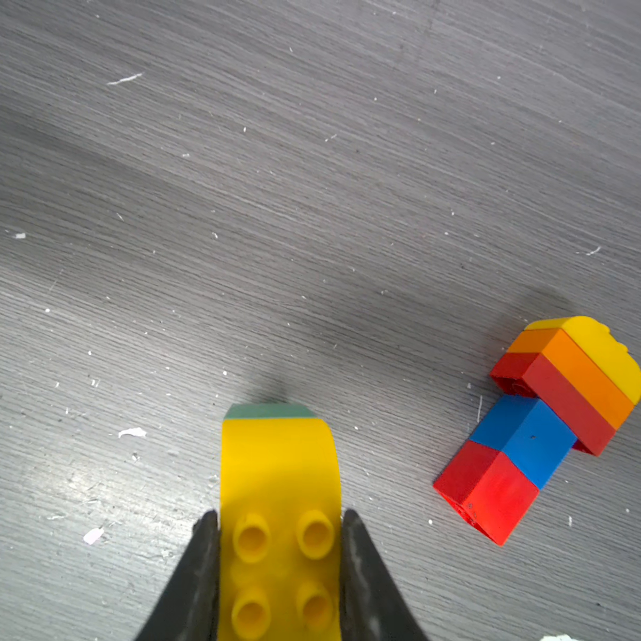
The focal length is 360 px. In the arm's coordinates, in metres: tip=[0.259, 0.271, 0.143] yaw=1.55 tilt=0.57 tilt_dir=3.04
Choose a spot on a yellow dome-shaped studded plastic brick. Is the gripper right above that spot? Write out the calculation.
Yellow dome-shaped studded plastic brick: at (609, 354)
Going straight down, the gripper lands at: (287, 528)
Error right in the picture ≈ 0.193 m
Error up in the picture ≈ 0.046 m
Picture right, in the arm's axes = (cos(yaw), sin(yaw)) = (cos(1.55), sin(1.55)) = (0.021, 1.000)
Picture up, in the arm's axes = (-sin(yaw), cos(yaw)) = (-1.000, 0.021)
Move = error right * picture right + error up * picture up = 0.193 * (0.021, 1.000) + 0.046 * (-1.000, 0.021) = (-0.042, 0.194) m
Target = tip + move = (0.259, 0.271) + (-0.042, 0.194) = (0.217, 0.465) m
Length of the move = sqrt((-0.042)^2 + 0.194^2) = 0.198 m
Lined up (within 0.02 m)? 0.198 >= 0.02, so no
